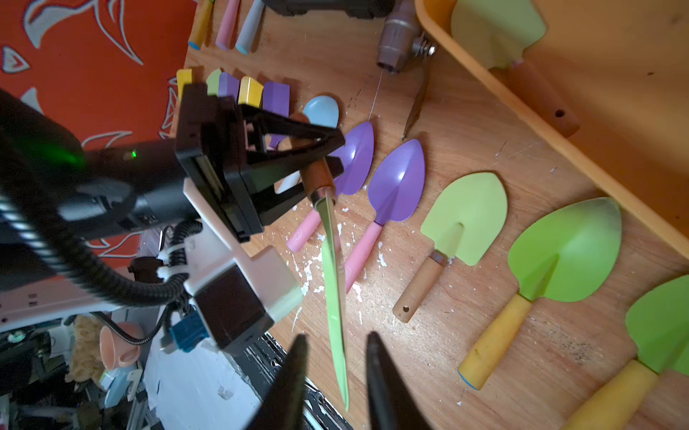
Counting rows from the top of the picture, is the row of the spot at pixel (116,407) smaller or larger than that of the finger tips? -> larger
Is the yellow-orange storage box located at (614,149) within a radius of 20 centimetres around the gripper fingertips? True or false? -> false
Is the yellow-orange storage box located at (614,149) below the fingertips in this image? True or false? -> false
